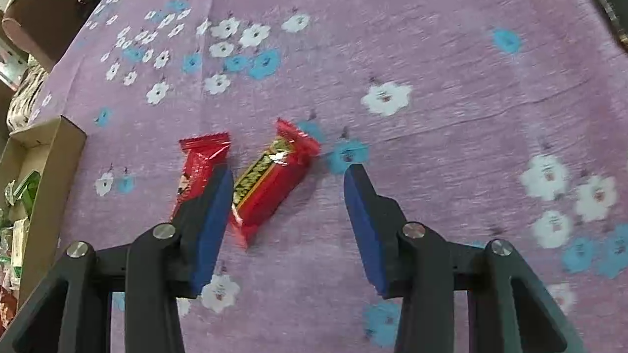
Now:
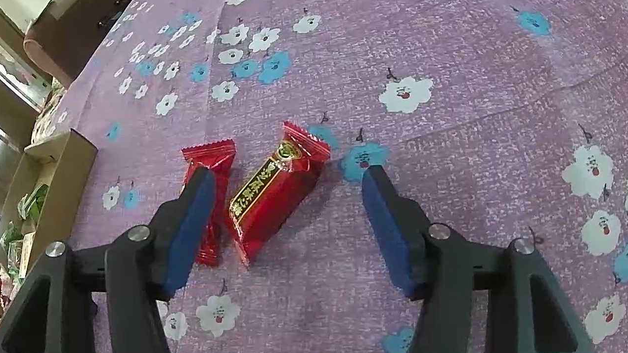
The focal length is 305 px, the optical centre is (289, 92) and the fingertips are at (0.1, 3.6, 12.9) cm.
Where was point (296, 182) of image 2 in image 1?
[289, 174]
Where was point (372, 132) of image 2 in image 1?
[355, 131]
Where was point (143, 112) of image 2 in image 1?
[133, 99]
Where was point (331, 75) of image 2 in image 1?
[318, 75]
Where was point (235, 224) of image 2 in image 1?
[234, 211]
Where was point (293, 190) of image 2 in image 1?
[286, 181]
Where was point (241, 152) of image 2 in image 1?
[235, 143]
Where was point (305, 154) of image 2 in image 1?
[297, 149]
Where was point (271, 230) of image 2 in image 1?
[266, 216]
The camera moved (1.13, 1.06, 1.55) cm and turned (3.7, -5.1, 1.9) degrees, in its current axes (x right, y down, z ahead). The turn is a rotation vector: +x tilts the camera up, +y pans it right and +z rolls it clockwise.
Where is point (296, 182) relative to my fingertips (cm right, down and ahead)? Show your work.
In image 1: (289, 174)
Lens distortion: small
With the camera's turn undone = (289, 174) rotated by (-3.7, 5.1, -1.9) degrees = (320, 195)
Shift in x = 320 - 296 = 24 px
Pixels from centre = 320 - 289 = 31 px
Depth = (focal length * move right - pixels from centre * move ahead) / shift = (305 * 1.13 - 31 * 1.55) / 24 = (344.65 - 48.05) / 24 = 296.6 / 24 = 12.4 cm
Right of the camera = (x - centre x) * depth / focal length = (296 - 289) * 12.4 / 305 = 0.3 cm
Down from the camera = (y - centre y) * depth / focal length = (182 - 92) * 12.4 / 305 = 3.7 cm
From the fingertips = (right, down, depth) - fingertips = (0.3, 3.7, 12.4) - (0.1, 3.6, 12.9) = (0.2, 0.1, -0.5) cm
Would the fingertips close on that exact spot? yes
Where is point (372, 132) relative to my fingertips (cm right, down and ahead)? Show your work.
In image 1: (355, 131)
Lens distortion: small
With the camera's turn undone = (355, 131) rotated by (-3.7, 5.1, -1.9) degrees = (387, 150)
Shift in y = 150 - 132 = 18 px
Pixels from centre = 150 - 92 = 58 px
Depth = (focal length * move down - pixels from centre * move ahead) / shift = (305 * 1.06 - 58 * 1.55) / 18 = (323.3 - 89.9) / 18 = 233.4 / 18 = 13.0 cm
Right of the camera = (x - centre x) * depth / focal length = (372 - 289) * 13.0 / 305 = 3.5 cm
Down from the camera = (y - centre y) * depth / focal length = (132 - 92) * 13.0 / 305 = 1.7 cm
From the fingertips = (right, down, depth) - fingertips = (3.5, 1.7, 13.0) - (0.1, 3.6, 12.9) = (3.4, -1.9, 0.1) cm
Would the fingertips close on that exact spot? no
